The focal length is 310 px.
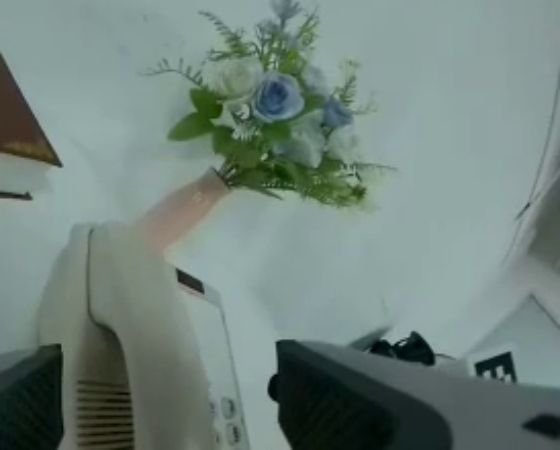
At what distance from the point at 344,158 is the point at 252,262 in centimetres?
45.5

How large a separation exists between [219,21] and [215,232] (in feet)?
1.250

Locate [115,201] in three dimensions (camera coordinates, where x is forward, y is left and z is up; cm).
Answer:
(37.0, 21.6, 2.9)

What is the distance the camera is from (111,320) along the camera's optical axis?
0.380 ft

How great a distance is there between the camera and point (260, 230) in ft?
2.178

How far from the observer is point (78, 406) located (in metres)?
0.100

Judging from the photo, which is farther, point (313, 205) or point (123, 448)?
point (313, 205)

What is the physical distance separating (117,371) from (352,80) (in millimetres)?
371

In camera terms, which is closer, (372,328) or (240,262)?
(240,262)

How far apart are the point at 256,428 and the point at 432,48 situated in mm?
720

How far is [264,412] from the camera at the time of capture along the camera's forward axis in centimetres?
39.4

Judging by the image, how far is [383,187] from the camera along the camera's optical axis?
0.797 meters

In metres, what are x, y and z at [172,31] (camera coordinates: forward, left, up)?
(0.330, 0.122, 0.246)

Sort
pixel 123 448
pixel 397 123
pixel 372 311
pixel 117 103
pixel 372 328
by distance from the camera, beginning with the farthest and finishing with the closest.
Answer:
pixel 372 328, pixel 372 311, pixel 397 123, pixel 117 103, pixel 123 448

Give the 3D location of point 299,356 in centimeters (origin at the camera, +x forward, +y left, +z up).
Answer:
(8.6, -0.7, -3.6)

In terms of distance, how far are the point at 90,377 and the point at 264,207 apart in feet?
1.735

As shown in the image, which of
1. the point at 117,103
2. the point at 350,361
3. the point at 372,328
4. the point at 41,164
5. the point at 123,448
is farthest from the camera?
the point at 372,328

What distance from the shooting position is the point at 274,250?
736 mm

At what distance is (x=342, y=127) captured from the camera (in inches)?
12.35

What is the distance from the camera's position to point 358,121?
604 mm

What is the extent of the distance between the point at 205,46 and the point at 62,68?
0.629ft

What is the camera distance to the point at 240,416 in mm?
220

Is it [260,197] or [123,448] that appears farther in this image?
[260,197]
